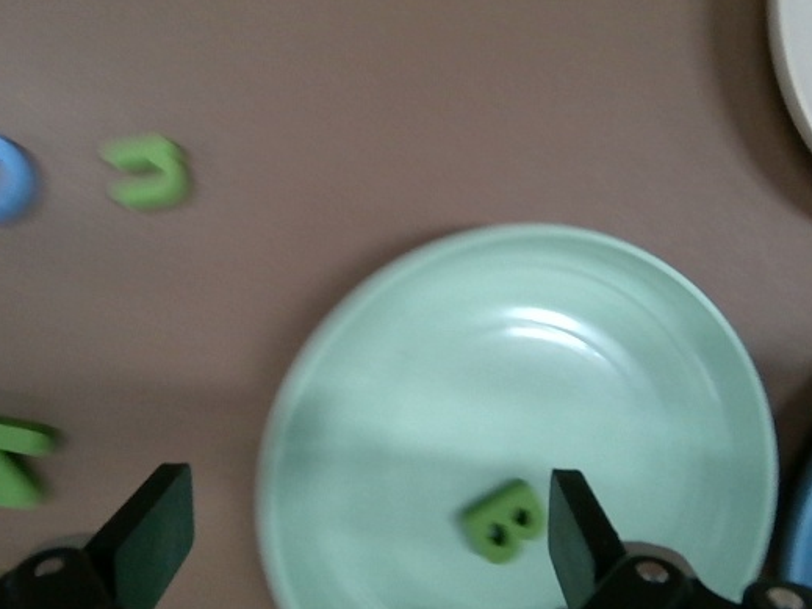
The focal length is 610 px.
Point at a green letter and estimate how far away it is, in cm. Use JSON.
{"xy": [503, 518], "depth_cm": 23.6}
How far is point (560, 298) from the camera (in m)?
0.239
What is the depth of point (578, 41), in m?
0.246
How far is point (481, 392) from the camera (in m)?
0.240
